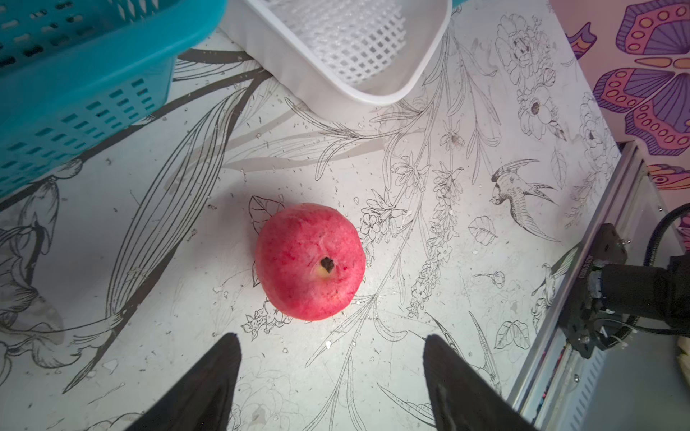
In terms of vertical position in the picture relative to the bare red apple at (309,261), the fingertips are further down.
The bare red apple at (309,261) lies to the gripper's left.
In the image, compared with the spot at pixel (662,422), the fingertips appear higher.
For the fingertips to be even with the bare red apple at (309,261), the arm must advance 0.046 meters.
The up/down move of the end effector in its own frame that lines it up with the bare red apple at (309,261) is 0.004 meters up.
